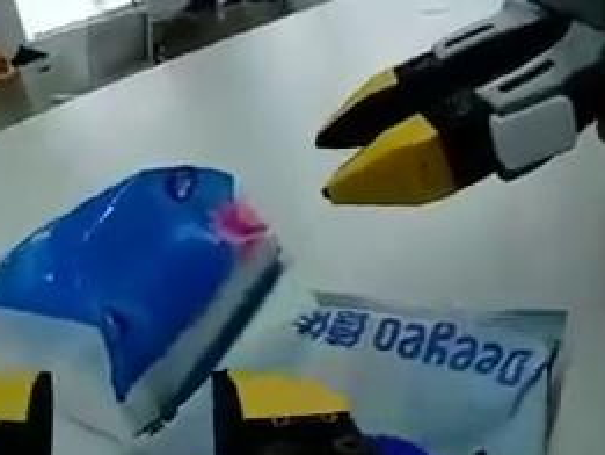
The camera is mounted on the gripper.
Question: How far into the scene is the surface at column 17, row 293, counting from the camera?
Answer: The surface at column 17, row 293 sits about 18.1 cm away.

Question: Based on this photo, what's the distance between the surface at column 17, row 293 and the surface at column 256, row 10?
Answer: Roughly 234.1 cm in a straight line.

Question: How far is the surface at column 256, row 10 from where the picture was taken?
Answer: The camera is 225.0 cm from the surface at column 256, row 10.

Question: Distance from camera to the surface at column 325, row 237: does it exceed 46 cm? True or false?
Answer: false

